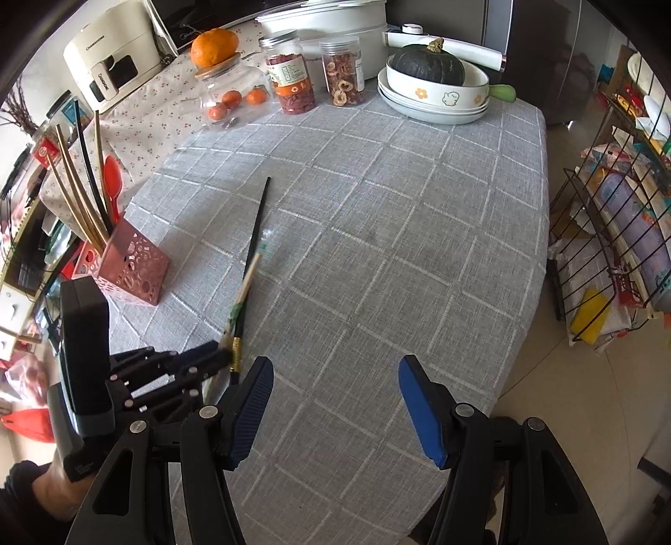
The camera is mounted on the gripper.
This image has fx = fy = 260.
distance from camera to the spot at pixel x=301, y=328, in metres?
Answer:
0.224 m.
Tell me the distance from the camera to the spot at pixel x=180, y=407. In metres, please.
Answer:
0.137 m.
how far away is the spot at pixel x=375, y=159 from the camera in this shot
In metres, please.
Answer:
0.277 m.
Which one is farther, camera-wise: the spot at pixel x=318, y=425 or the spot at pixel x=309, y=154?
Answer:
The spot at pixel x=309, y=154.
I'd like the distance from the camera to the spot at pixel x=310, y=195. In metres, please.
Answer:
0.273 m.
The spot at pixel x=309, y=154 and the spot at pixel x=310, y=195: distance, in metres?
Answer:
0.073 m.
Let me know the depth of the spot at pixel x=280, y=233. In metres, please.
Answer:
0.261 m.
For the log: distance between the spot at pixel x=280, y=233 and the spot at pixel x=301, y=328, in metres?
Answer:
0.105 m.
